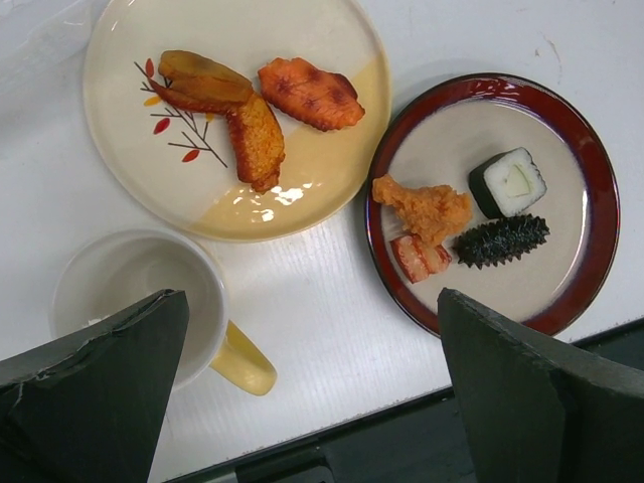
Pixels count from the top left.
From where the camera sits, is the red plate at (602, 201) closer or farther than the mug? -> Farther
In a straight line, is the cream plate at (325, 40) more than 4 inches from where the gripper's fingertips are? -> Yes
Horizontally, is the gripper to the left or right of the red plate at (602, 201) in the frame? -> Left
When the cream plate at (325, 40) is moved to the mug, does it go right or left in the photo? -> Left
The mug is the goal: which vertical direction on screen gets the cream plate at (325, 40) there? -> Down
